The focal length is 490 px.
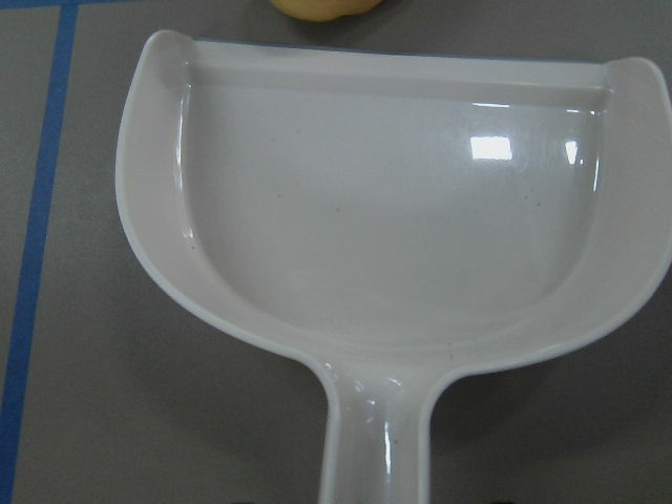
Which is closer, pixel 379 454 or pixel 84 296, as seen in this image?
pixel 379 454

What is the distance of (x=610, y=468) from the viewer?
20.0 cm

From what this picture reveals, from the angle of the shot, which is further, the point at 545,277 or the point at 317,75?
the point at 317,75

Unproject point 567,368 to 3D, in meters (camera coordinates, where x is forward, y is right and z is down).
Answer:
(0.211, 0.100, 0.049)

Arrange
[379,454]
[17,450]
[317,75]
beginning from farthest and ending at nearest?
[317,75], [17,450], [379,454]

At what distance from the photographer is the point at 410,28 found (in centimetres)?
26.0

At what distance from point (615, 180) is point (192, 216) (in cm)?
19.7

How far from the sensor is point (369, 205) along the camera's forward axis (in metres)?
0.232

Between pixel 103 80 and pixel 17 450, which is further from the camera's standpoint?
pixel 103 80

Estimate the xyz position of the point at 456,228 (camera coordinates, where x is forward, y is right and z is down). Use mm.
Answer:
(228, 56, -12)

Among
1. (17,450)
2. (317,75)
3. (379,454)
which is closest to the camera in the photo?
(379,454)

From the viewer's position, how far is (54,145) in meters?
0.248

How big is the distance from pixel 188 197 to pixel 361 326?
10.3 centimetres

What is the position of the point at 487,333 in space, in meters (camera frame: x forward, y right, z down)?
(0.211, 0.065, 0.034)

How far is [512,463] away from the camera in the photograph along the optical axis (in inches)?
7.95

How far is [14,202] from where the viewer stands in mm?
240

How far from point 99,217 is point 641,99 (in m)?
0.260

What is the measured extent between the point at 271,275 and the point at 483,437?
115 mm

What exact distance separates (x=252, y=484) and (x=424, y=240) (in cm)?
12.9

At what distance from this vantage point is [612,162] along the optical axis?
0.753 feet

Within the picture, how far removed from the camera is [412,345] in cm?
21.1

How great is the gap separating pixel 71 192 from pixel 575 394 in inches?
9.91

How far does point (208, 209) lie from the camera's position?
9.18 inches
